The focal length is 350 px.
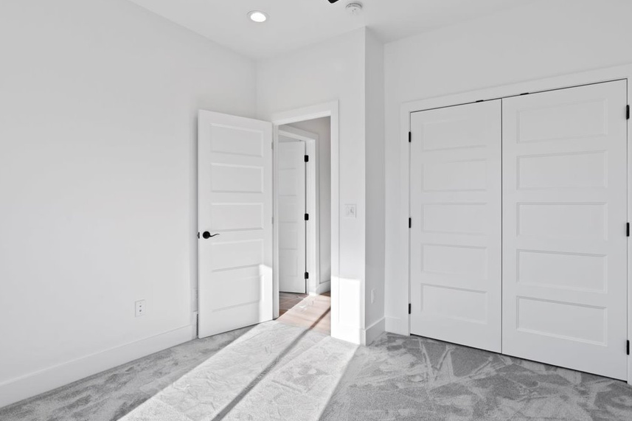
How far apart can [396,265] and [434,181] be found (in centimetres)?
86

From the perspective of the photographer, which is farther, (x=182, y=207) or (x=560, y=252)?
(x=182, y=207)

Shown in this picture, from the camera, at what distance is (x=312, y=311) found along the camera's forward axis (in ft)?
13.0

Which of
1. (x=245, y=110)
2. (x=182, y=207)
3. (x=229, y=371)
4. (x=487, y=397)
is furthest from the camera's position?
(x=245, y=110)

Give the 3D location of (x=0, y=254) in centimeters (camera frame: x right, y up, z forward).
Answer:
(-188, -26, 216)

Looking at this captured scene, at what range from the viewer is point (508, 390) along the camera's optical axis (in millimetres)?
2204

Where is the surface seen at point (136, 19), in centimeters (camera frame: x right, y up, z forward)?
(-141, 152, 282)

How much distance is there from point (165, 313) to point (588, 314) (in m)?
3.26

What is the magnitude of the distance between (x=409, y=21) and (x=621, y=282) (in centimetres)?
253

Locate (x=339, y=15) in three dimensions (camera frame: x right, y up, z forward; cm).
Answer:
(20, 160, 285)

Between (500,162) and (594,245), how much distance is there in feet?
2.84

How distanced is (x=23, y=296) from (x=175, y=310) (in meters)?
1.08

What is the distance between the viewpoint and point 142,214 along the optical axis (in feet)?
9.33

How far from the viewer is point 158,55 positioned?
9.70 feet

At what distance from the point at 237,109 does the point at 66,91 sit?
1.51 meters

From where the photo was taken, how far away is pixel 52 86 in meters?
2.38

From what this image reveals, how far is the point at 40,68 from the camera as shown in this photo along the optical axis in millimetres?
2324

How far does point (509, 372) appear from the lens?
244cm

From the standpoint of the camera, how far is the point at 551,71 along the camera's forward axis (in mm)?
2510

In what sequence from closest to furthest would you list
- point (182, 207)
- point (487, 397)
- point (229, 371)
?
point (487, 397), point (229, 371), point (182, 207)

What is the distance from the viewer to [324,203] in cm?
478

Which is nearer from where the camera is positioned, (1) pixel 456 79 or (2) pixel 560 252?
(2) pixel 560 252

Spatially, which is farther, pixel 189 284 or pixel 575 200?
pixel 189 284
